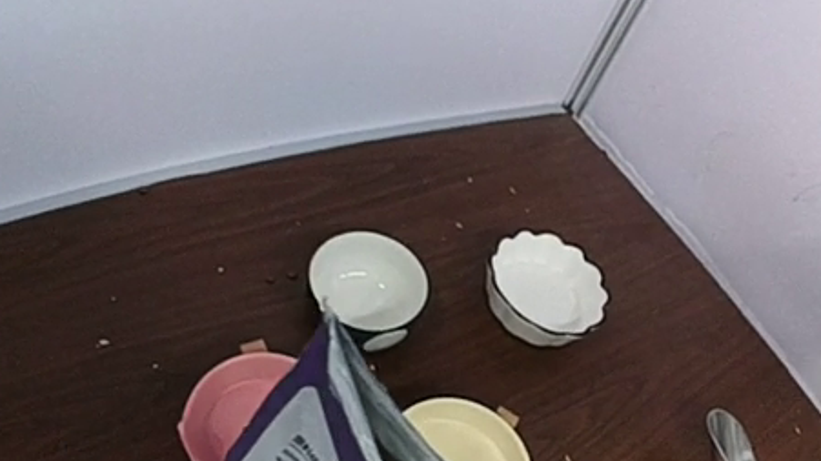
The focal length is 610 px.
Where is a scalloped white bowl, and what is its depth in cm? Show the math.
Position in the image: (547, 292)
Endpoints: (489, 260), (600, 321)
Size in the image = √((600 − 489)² + (321 − 260)²) = 127 px
Real size ≈ 13.6 cm
Depth = focal length × real size ÷ size in the image = 610 × 13.6 ÷ 127 = 65.3 cm
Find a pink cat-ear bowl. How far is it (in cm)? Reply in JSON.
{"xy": [222, 401], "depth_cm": 45.8}
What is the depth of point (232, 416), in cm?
45.5
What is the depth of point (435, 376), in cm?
58.1
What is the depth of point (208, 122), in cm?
61.4
